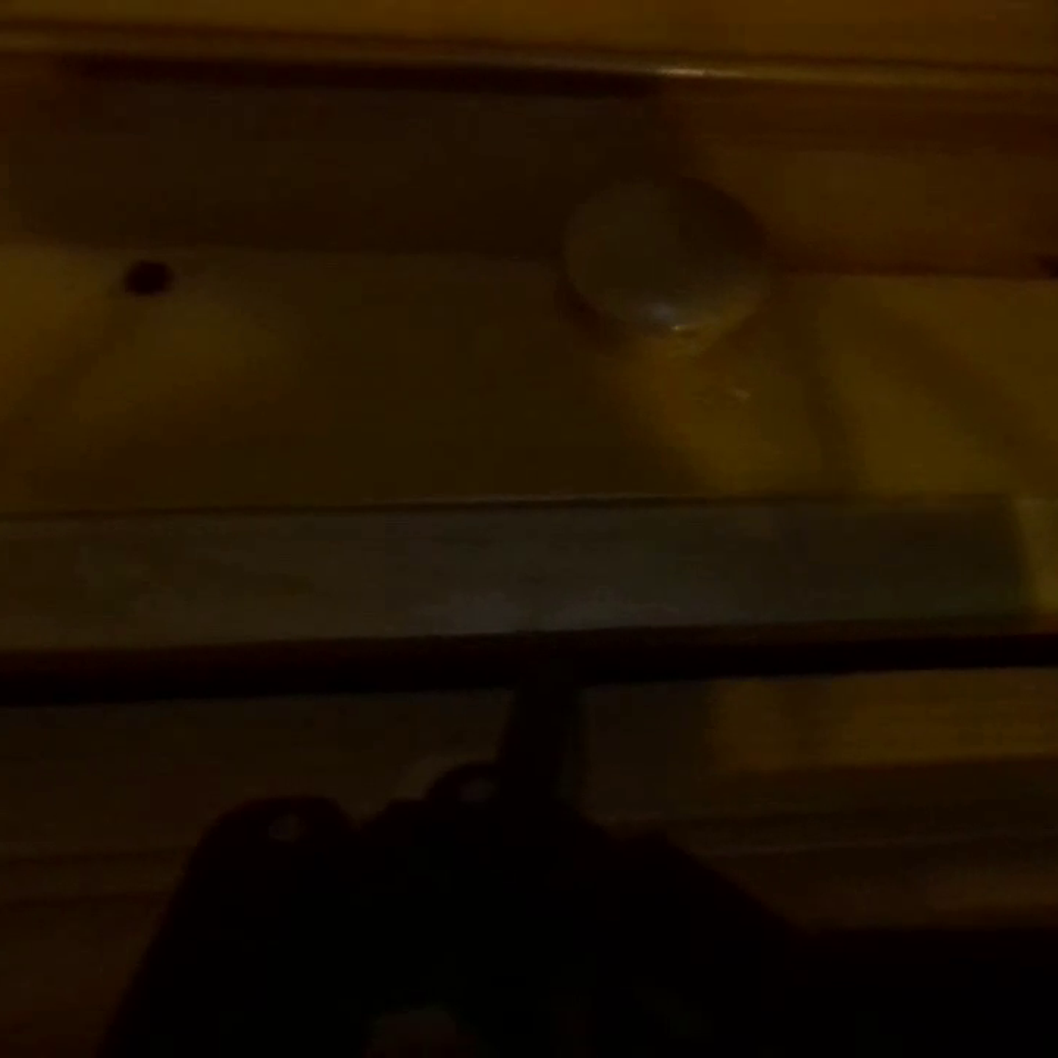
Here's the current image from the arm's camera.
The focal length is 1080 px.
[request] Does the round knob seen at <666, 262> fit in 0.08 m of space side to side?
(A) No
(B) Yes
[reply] B
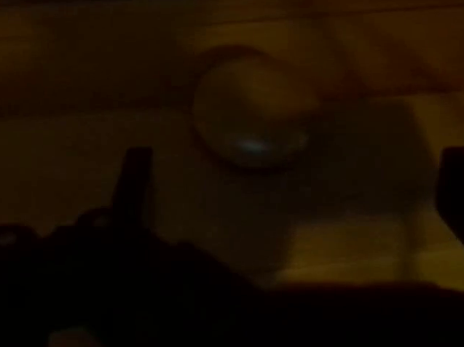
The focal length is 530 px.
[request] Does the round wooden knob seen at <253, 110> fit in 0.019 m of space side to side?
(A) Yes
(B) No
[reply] B
